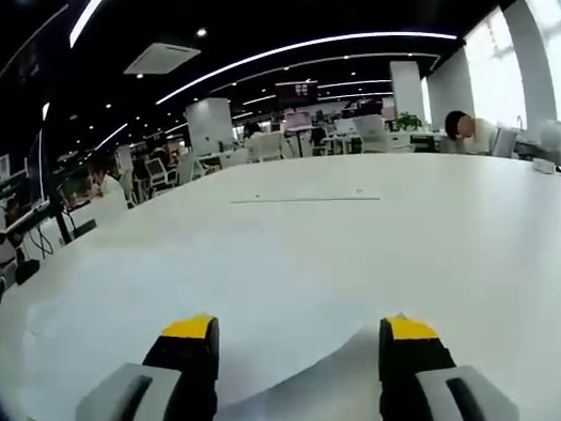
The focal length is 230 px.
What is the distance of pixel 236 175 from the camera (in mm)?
821

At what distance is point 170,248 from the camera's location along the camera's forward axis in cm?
29.7

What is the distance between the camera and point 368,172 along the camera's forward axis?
1.747 ft

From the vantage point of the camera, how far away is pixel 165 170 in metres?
3.88

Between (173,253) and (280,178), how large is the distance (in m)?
0.39

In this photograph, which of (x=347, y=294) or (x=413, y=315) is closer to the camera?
(x=413, y=315)

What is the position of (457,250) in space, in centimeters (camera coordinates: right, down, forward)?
(17.4, 3.8, 16.9)

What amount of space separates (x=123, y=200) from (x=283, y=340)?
2.23 meters

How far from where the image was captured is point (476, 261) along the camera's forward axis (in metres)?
0.14

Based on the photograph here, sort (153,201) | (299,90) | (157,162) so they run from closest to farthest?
(153,201) < (299,90) < (157,162)

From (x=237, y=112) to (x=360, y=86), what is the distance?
3.28m

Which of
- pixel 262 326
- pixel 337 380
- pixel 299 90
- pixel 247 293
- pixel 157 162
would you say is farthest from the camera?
pixel 157 162

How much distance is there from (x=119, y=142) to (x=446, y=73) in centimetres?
838.5

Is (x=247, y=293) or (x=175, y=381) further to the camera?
(x=247, y=293)

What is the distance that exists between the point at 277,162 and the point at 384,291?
0.85m

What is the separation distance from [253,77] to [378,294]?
590.1 cm

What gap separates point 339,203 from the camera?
0.35m

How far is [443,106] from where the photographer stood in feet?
13.39

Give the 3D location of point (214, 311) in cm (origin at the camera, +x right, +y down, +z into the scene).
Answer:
(-5.5, 8.1, 16.4)

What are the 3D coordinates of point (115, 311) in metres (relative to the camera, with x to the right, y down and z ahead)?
(-0.172, 0.100, 0.168)

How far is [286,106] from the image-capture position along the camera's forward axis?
9.322 feet

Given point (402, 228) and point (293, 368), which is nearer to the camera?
point (293, 368)

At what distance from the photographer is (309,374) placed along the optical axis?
0.326 feet
